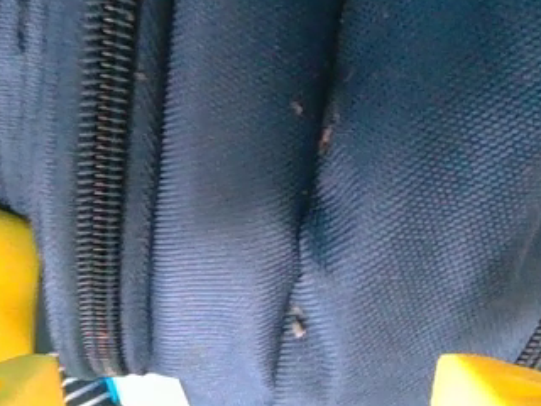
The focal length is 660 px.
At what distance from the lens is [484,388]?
0.264ft

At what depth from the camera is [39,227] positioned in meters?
0.13

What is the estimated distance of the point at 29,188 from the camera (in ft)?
0.43

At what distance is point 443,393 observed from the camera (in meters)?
0.09

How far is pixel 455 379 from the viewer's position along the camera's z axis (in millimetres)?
86

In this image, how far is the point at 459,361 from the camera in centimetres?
8.7

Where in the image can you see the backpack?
[371,117]

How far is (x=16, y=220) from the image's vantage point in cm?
13.5
